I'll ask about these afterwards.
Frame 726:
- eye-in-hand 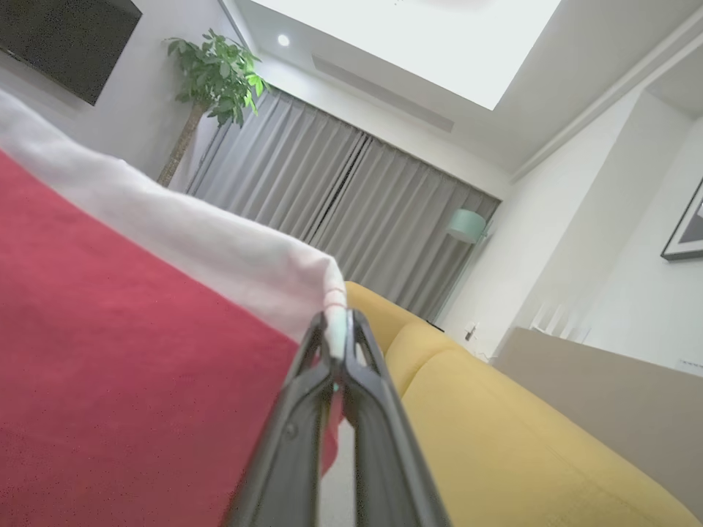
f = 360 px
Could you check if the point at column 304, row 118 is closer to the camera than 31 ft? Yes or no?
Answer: Yes.
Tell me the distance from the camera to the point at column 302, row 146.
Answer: 12 ft.
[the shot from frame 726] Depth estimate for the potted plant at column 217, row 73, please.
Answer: 10 ft.
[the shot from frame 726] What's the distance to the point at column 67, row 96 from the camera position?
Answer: 7 ft.
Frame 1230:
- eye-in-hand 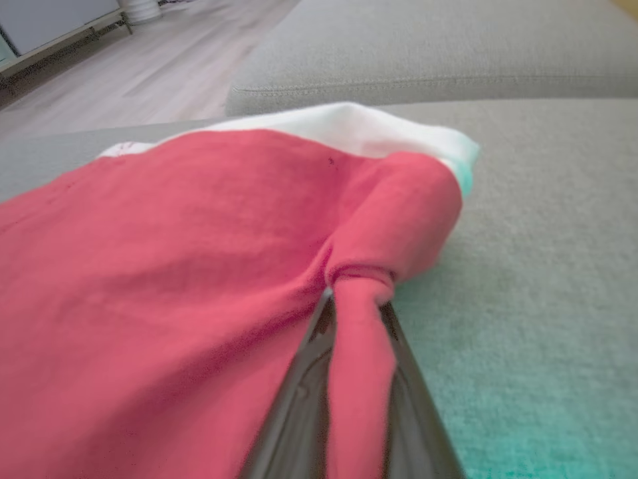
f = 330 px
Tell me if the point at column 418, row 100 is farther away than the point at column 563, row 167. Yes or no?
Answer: Yes.
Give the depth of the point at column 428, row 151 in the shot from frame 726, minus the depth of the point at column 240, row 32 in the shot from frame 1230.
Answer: 5 ft.
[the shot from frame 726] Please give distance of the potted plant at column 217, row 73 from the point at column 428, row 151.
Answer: 7 ft.
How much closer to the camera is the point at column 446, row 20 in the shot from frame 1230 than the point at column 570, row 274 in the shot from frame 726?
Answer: 4 ft.
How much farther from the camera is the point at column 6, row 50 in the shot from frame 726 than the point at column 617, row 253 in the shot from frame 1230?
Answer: 5 ft.
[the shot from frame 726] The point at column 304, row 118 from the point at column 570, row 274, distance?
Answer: 10 ft.
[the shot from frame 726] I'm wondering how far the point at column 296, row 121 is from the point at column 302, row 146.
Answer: 1 ft.
